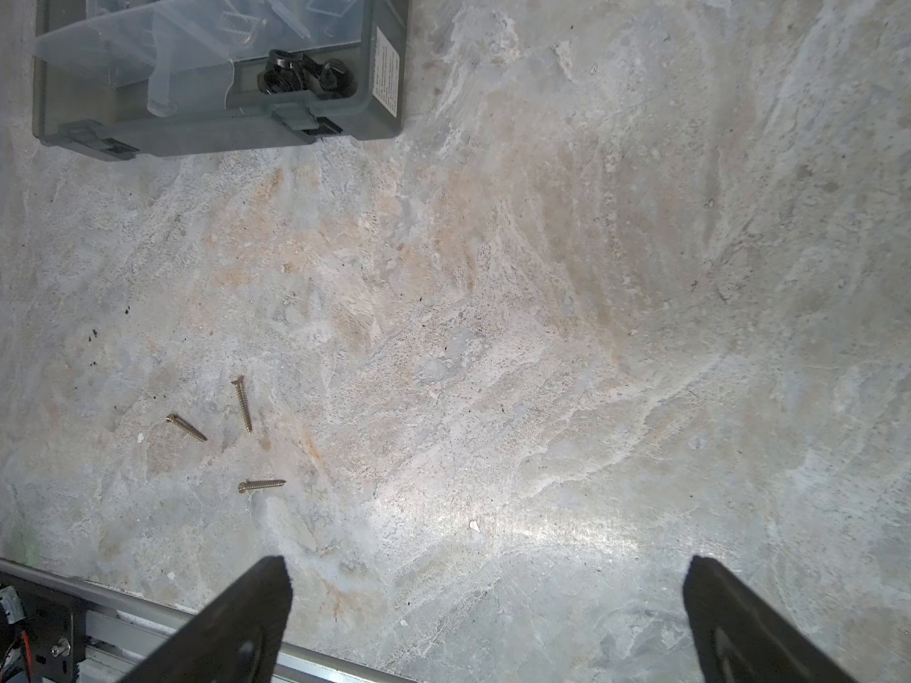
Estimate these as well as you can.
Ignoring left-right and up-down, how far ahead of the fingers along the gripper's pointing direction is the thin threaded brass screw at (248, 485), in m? about 0.173 metres
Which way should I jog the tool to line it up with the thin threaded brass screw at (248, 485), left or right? left
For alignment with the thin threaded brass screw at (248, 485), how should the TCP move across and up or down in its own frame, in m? 0.176 metres to the left and 0.138 metres down
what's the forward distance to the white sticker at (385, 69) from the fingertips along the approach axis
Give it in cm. about 21.9 centimetres
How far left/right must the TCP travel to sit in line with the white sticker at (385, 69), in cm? 5.5 centimetres to the left
